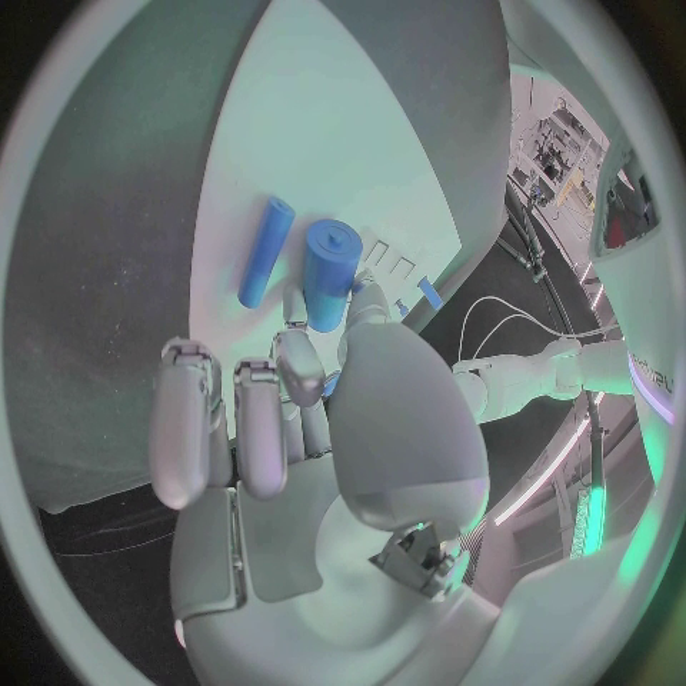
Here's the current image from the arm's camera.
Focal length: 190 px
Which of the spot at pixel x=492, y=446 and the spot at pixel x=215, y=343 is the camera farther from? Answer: the spot at pixel x=492, y=446
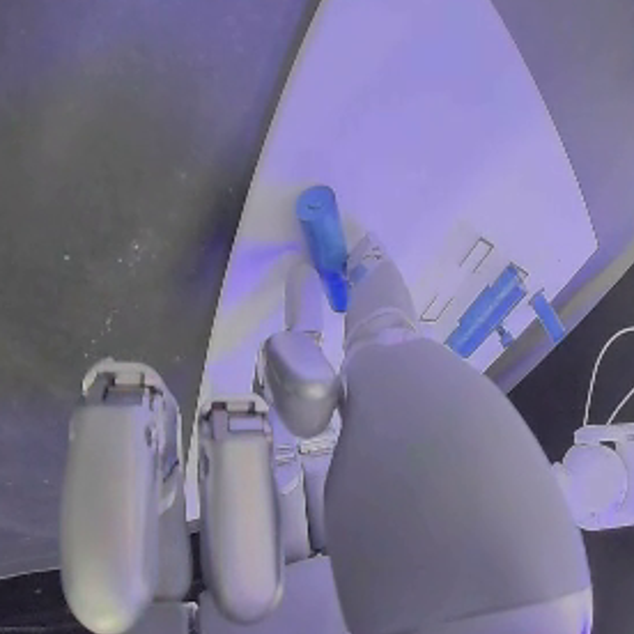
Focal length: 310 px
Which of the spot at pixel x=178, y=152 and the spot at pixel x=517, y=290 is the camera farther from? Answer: the spot at pixel x=517, y=290
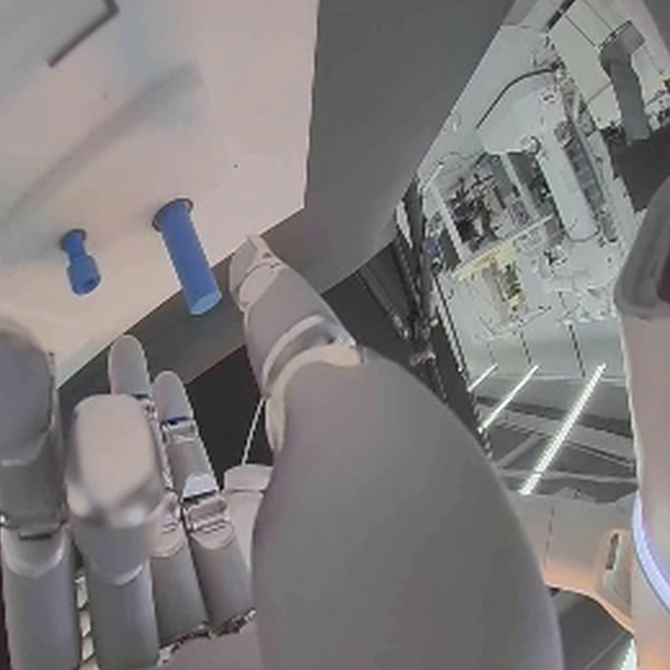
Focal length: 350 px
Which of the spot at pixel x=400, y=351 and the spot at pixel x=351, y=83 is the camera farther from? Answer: the spot at pixel x=400, y=351
